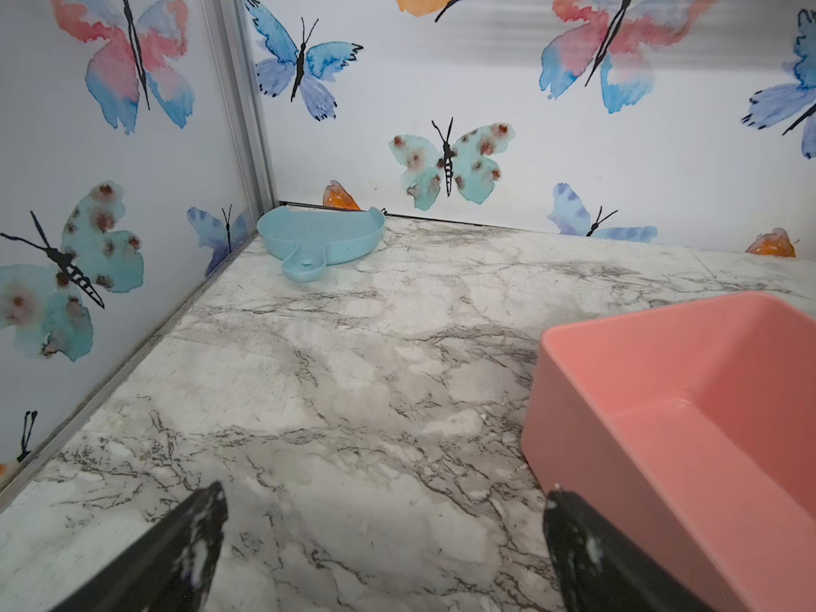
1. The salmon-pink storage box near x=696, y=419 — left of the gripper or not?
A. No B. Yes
A
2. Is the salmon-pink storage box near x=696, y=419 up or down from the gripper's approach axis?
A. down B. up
A
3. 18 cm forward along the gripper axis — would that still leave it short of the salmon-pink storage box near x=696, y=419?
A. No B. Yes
A
